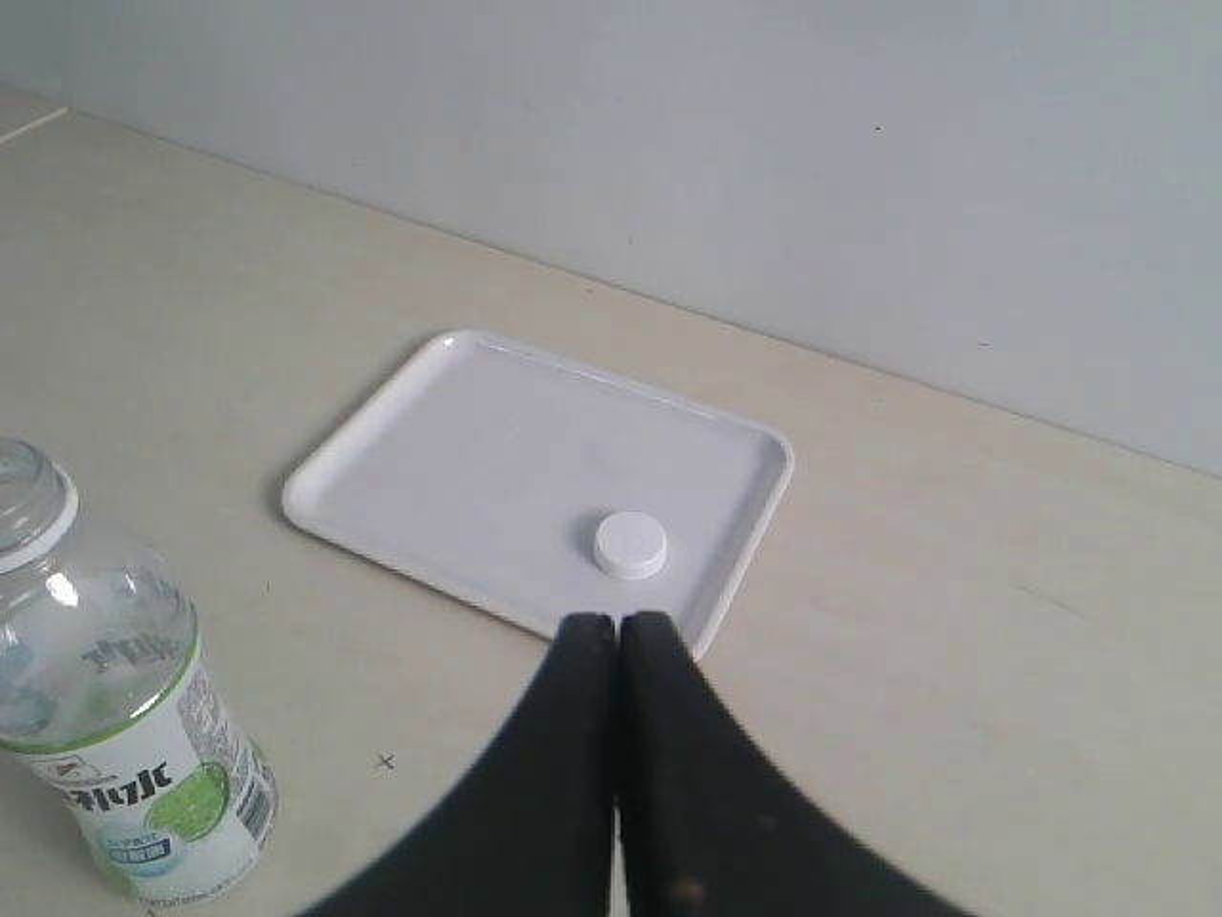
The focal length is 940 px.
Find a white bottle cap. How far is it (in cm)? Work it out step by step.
Position in the image: (631, 539)
Opposite edges: (594, 546), (665, 546)
Apparent span = 665 - 594 = 71 px
True span ~ 3.9 cm
Distance from the camera = focal length * true span / apparent span = 940 * 3.9 / 71 = 51.6 cm
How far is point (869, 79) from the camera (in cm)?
52.4
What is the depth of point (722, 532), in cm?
54.0
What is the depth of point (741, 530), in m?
0.542
